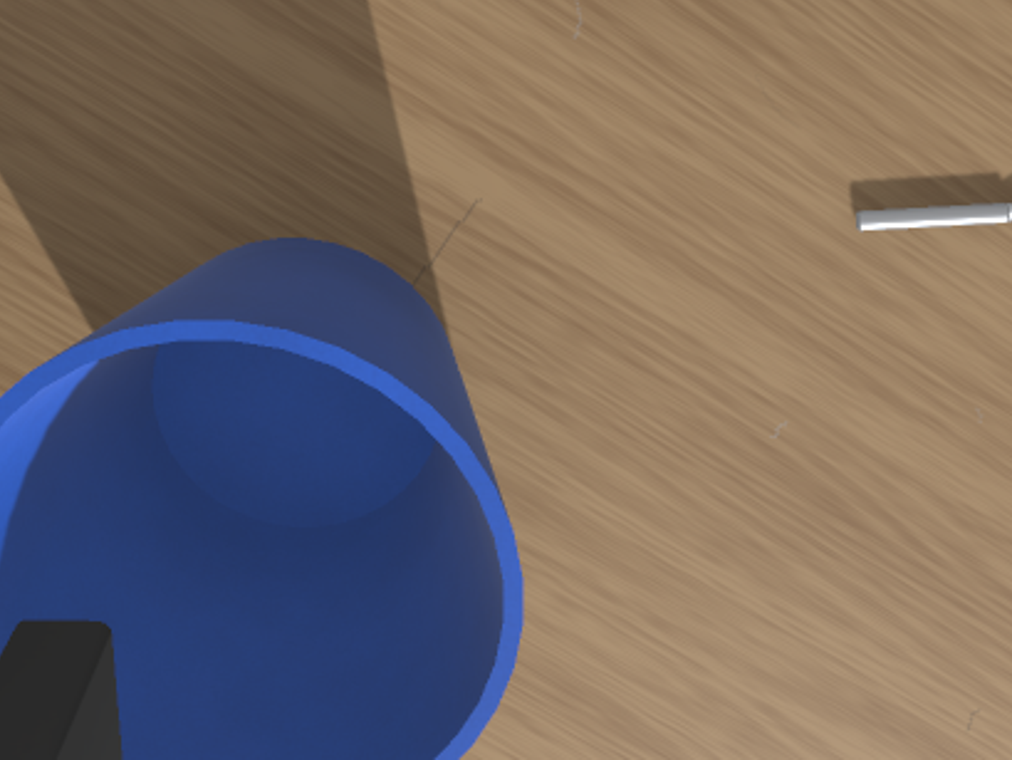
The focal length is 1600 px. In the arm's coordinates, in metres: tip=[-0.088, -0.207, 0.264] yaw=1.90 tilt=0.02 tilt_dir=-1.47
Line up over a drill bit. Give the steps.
Drill bit: at (1010, 211)
Spot straight below the gripper: (572, 158)
Gap right in the picture: about 0.081 m
Gap up in the picture: about -0.009 m
Picture right, in the arm's axes = (cos(yaw), sin(yaw)) = (cos(1.90), sin(1.90)) = (-0.323, 0.946)
Picture up, in the arm's axes = (-sin(yaw), cos(yaw)) = (-0.946, -0.323)
Move = gap right * picture right + gap up * picture up = 0.081 * (-0.323, 0.946) + (-0.009) * (-0.946, -0.323) = (-0.018, 0.080) m
Goal = tip + move = (-0.088, -0.207) + (-0.018, 0.080) = (-0.106, -0.127) m
Length of the move = sqrt((-0.018)^2 + 0.080^2) = 0.082 m
Lined up before moving (within 0.02 m)? 0.082 >= 0.02, so no
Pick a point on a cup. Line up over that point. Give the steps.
Cup: at (248, 518)
Spot straight below the gripper: (572, 158)
Gap right in the picture: about -0.063 m
Gap up in the picture: about -0.074 m
Picture right, in the arm's axes = (cos(yaw), sin(yaw)) = (cos(1.90), sin(1.90)) = (-0.323, 0.946)
Picture up, in the arm's axes = (-sin(yaw), cos(yaw)) = (-0.946, -0.323)
Move = gap right * picture right + gap up * picture up = -0.063 * (-0.323, 0.946) + (-0.074) * (-0.946, -0.323) = (0.090, -0.036) m
Goal = tip + move = (-0.088, -0.207) + (0.090, -0.036) = (0.002, -0.243) m
Length of the move = sqrt(0.090^2 + (-0.036)^2) = 0.097 m
Lined up before moving (within 0.02 m)? 0.097 >= 0.02, so no
